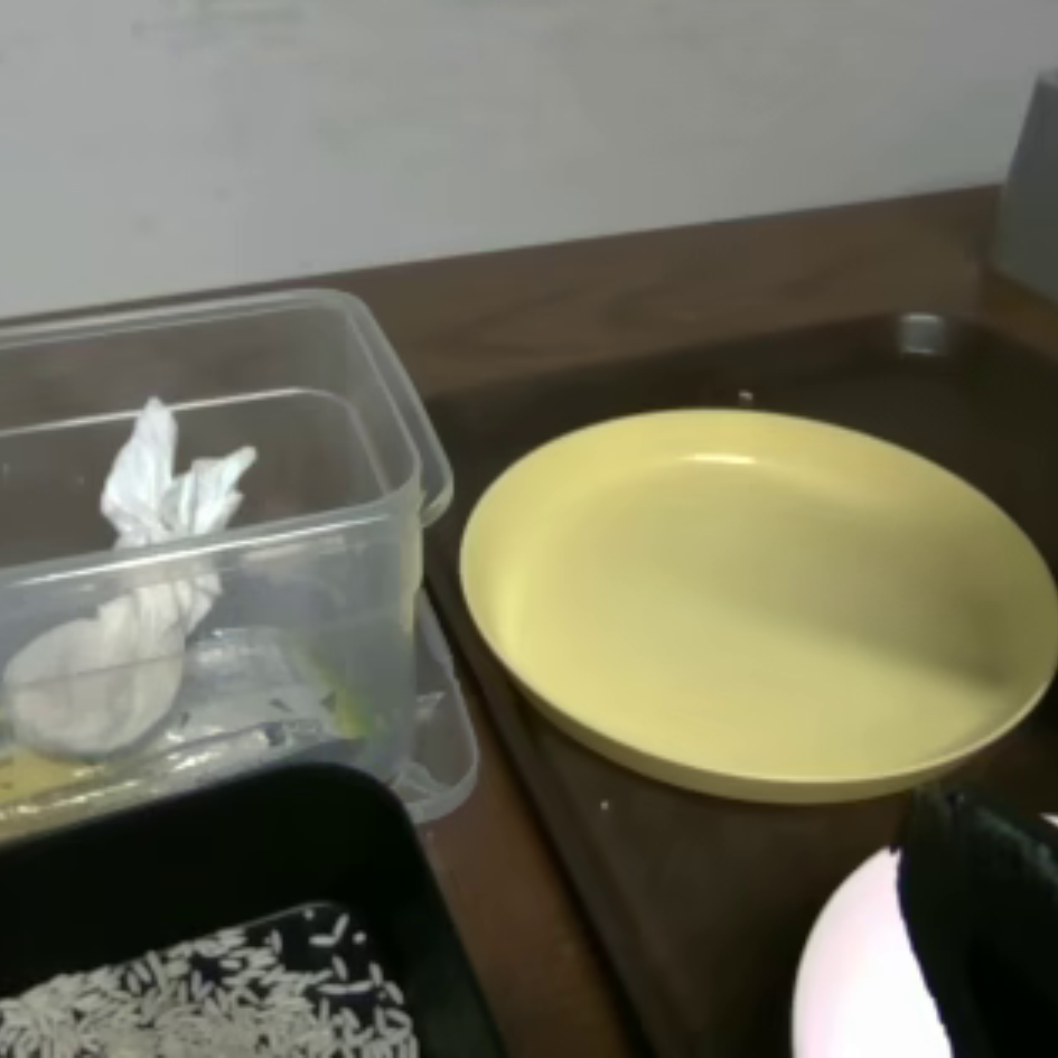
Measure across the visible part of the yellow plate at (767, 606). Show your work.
Actual span ≈ 17.9 cm
Edges: (466, 548), (1055, 666)
Apparent span = sqrt((1055 - 466)^2 + (666 - 548)^2) = 601 px
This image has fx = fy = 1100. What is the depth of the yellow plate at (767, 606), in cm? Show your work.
Depth = focal length * actual span / apparent span = 1100 * 17.9 / 601 = 32.8 cm
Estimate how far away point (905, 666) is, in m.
0.331
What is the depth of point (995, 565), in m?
0.352
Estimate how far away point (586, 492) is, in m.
0.404
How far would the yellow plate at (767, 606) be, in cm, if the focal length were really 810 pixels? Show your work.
Depth = focal length * actual span / apparent span = 810 * 17.9 / 601 = 24.1 cm
